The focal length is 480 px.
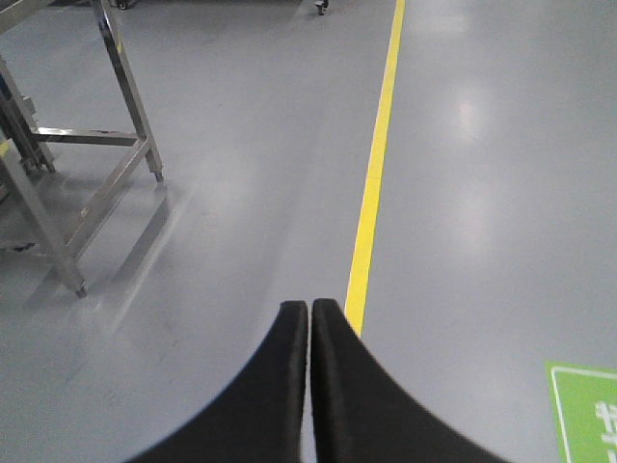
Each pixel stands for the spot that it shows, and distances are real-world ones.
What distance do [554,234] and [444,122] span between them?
72.9cm

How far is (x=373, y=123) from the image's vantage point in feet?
6.812

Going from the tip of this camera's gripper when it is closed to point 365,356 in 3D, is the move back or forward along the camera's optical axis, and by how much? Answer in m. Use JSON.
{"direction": "back", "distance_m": 0.021}

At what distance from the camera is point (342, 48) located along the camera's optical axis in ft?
8.757

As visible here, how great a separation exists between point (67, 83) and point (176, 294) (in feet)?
5.501

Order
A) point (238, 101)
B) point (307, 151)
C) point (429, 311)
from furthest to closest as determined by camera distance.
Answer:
1. point (238, 101)
2. point (307, 151)
3. point (429, 311)

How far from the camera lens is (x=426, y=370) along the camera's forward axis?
112.6 centimetres

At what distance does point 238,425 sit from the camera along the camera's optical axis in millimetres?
67

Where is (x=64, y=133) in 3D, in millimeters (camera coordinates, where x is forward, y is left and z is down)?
(1787, 910, -304)

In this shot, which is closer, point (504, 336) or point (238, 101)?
point (504, 336)

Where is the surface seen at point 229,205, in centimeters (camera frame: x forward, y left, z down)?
(171.9, 28.4, -3.4)

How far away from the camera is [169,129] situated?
2127mm

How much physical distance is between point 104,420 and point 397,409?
4.189 ft

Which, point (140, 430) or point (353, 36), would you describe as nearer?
point (140, 430)

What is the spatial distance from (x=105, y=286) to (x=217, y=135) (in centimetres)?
86.0

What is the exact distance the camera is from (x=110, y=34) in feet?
4.765

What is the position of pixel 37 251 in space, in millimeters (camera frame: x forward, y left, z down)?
(1579, 892, 119)

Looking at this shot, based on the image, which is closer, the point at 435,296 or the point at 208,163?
the point at 435,296

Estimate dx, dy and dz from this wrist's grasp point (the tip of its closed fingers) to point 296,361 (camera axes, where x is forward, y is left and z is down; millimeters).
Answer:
(-32, 2, -3)

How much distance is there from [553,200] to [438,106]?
0.715m

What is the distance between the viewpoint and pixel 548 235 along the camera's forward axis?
153.3cm

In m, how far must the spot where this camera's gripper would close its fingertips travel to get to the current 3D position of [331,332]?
0.020

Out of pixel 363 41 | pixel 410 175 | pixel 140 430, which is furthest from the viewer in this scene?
pixel 363 41

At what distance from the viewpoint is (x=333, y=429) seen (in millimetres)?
72

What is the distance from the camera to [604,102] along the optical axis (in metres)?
2.112

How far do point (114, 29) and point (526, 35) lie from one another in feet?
7.262

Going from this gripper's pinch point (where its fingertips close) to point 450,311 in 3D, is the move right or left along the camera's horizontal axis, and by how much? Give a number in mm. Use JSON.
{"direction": "right", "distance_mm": 368}
